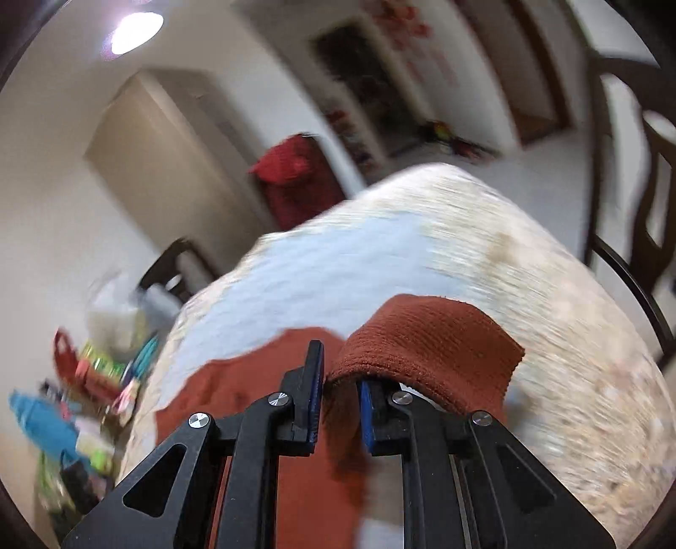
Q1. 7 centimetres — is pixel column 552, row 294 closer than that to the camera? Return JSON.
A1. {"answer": false}

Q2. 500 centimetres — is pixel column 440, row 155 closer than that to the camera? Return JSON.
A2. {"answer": true}

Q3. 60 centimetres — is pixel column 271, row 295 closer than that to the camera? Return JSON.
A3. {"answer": true}

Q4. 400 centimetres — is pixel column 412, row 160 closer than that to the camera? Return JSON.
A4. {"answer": true}

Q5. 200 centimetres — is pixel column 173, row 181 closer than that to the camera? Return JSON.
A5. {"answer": true}

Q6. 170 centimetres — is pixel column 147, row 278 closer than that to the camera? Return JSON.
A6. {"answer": true}

